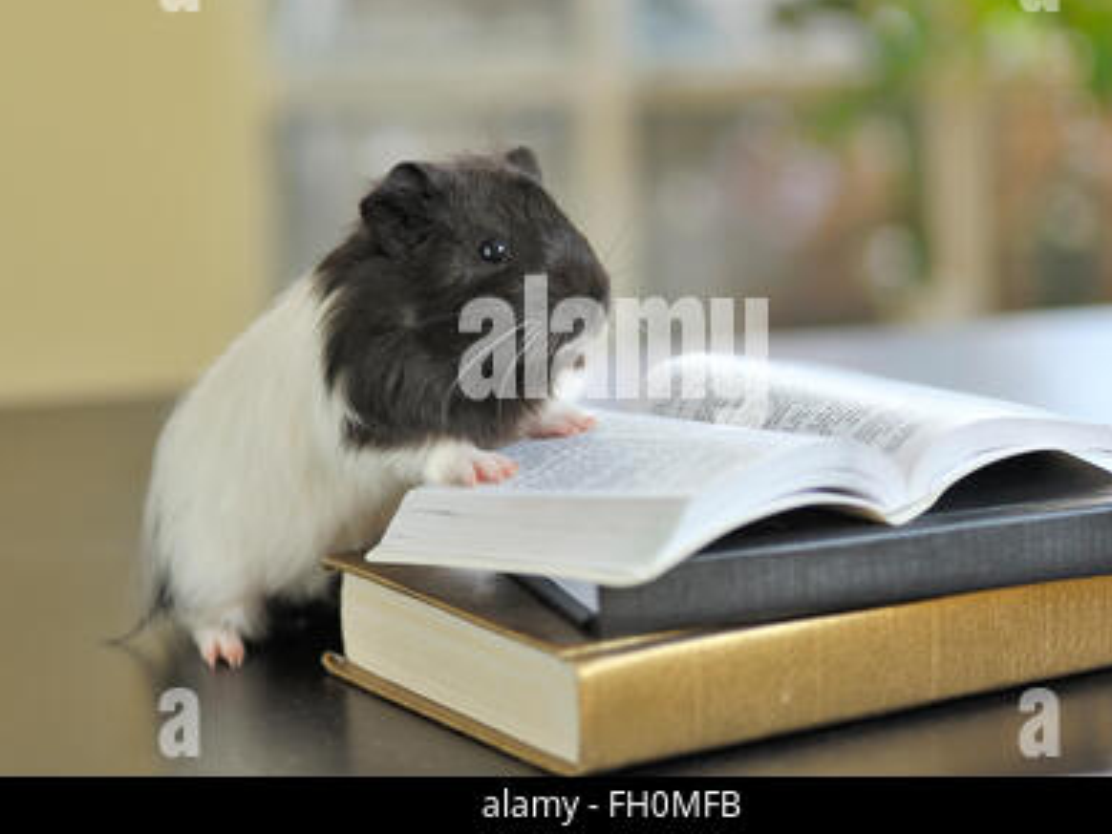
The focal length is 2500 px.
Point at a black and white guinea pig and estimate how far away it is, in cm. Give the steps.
Pixel: (356, 394)
Edges: (156, 611), (540, 176)
Size in pixels = √((540 − 156)² + (611 − 176)²) = 580 px
Actual size ≈ 15.4 cm
Depth = focal length × actual size ÷ size in pixels = 2500 × 15.4 ÷ 580 = 66.4 cm
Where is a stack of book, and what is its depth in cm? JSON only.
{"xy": [772, 566], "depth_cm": 57.8}
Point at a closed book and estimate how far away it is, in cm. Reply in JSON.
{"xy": [755, 666], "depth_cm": 57.7}
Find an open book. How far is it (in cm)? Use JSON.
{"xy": [723, 471], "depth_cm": 58.0}
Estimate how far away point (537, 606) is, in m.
0.596
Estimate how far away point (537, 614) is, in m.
0.590
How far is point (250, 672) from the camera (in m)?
0.657
